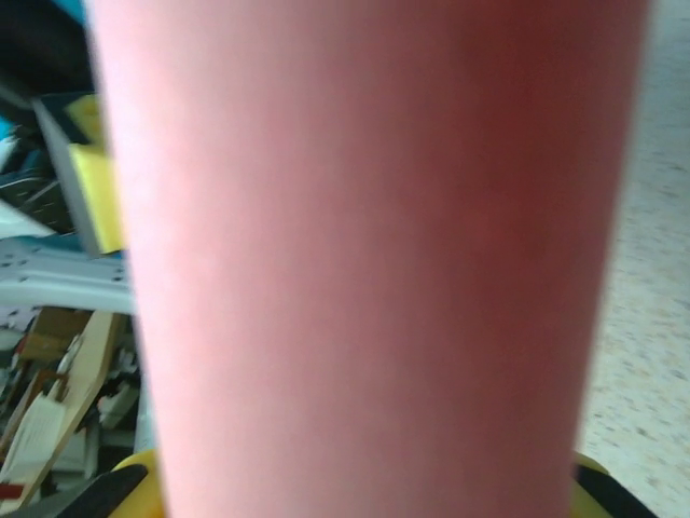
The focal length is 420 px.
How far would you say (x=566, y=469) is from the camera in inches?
2.41

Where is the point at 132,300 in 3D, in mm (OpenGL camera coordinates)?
(-220, -38, -431)

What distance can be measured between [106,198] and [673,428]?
0.923 feet

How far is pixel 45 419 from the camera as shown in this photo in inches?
64.52

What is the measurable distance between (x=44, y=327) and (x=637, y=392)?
269.8 cm

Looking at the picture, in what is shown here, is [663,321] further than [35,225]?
No

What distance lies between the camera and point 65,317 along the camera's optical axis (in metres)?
2.283

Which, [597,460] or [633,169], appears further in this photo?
[633,169]

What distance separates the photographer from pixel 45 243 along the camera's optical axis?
43.2 centimetres

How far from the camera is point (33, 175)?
0.256 meters

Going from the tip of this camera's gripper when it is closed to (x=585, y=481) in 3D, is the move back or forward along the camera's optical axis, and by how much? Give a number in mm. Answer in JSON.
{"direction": "back", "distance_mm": 35}

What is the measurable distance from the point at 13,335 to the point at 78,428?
1.104m

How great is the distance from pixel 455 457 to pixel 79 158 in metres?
0.125

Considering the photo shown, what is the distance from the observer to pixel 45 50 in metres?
0.204

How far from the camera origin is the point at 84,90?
0.217 metres

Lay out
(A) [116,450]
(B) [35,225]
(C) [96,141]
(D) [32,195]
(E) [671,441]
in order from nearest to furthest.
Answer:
(C) [96,141]
(E) [671,441]
(D) [32,195]
(B) [35,225]
(A) [116,450]

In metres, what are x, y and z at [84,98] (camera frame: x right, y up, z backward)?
(-0.086, 0.054, -0.137)

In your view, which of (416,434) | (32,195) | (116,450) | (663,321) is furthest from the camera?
(116,450)

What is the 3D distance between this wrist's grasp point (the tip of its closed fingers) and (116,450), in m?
1.989

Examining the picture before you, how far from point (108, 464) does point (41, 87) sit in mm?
1900

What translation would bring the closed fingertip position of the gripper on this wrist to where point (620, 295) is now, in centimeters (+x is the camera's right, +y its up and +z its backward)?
(17.0, 1.5, -16.9)

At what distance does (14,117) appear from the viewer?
228mm

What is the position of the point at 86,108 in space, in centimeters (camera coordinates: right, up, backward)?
(-8.3, 5.0, -13.4)

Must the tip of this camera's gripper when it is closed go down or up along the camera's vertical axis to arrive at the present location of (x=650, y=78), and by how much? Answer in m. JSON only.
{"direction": "up", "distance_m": 0.167}

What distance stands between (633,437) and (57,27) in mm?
370

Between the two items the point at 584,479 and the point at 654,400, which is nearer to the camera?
the point at 584,479

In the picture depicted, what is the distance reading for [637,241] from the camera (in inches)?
10.45
